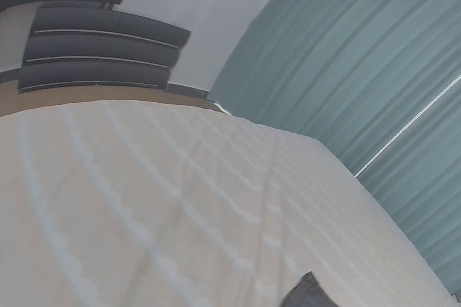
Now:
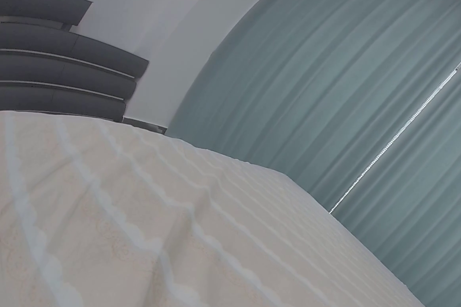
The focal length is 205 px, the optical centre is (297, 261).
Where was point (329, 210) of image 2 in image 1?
[356, 175]
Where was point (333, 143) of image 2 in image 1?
[363, 113]
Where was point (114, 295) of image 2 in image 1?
[248, 204]
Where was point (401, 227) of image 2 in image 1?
[419, 196]
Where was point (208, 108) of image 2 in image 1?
[247, 74]
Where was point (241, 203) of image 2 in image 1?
[288, 168]
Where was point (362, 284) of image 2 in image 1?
[367, 230]
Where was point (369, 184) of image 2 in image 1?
[394, 154]
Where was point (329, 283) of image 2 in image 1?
[340, 221]
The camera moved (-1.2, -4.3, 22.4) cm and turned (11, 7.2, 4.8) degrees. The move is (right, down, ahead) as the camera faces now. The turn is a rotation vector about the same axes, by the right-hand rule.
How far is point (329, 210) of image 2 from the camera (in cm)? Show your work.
In image 1: (356, 175)
Lens distortion: too large to triangulate
Depth ≈ 135.0 cm
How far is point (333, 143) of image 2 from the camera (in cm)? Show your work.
In image 1: (363, 113)
Lens distortion: too large to triangulate
Depth ≈ 121.9 cm
